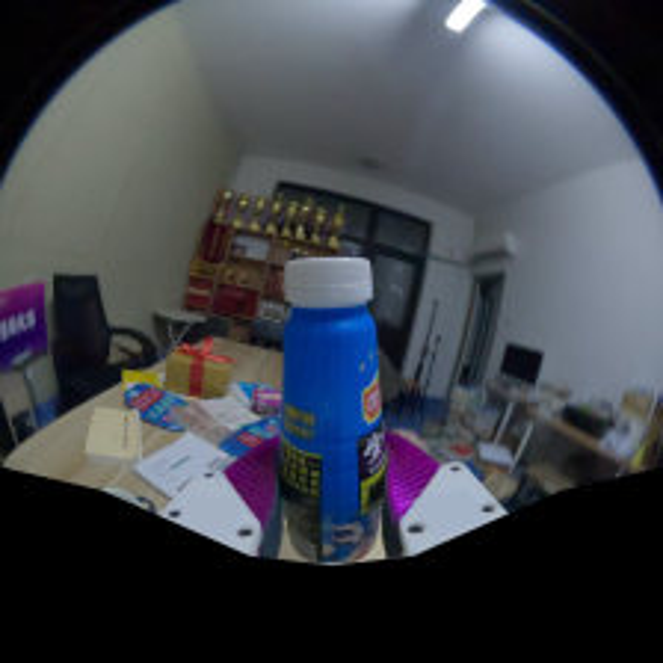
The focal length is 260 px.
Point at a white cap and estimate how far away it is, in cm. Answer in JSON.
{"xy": [327, 285], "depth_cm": 8.6}
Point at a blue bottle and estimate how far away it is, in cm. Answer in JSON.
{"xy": [330, 401], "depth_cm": 8.6}
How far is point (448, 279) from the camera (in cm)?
344.7
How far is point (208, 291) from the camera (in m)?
3.015
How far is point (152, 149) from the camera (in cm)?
124.1
